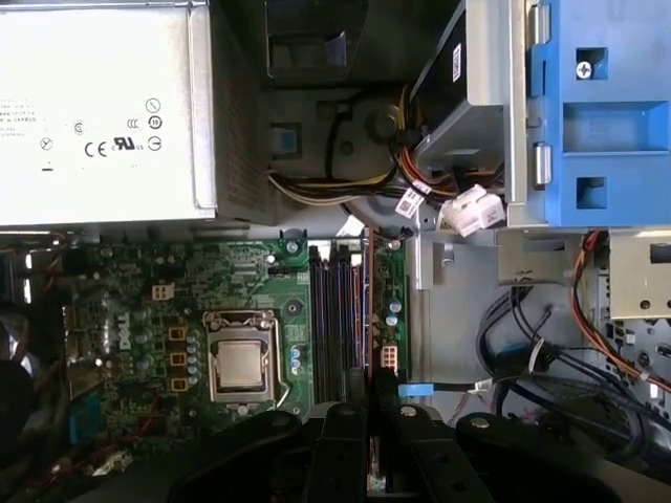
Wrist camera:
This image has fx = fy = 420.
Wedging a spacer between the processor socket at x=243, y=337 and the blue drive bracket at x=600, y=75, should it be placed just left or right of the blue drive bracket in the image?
left

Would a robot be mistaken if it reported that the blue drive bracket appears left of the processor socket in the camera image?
yes

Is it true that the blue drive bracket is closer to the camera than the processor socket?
yes

